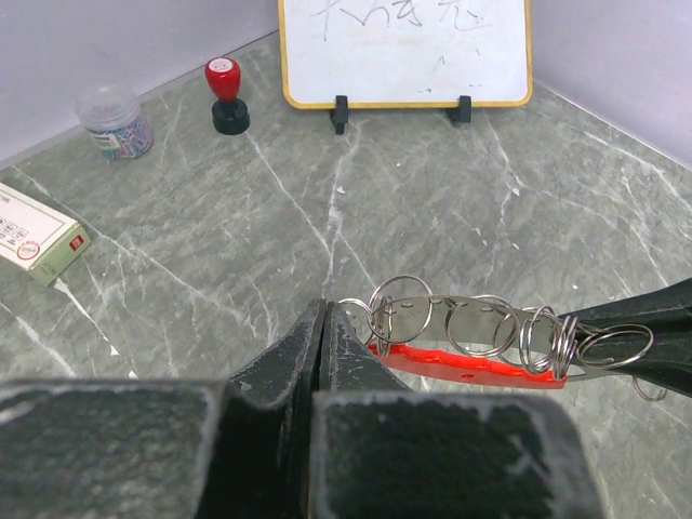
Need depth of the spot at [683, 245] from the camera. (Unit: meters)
0.445 m
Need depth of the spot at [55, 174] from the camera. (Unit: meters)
0.430 m
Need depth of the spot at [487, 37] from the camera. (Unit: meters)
0.498 m
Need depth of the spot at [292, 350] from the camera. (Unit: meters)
0.097 m
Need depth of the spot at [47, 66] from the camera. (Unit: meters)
0.430 m
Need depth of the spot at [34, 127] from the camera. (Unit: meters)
0.454 m
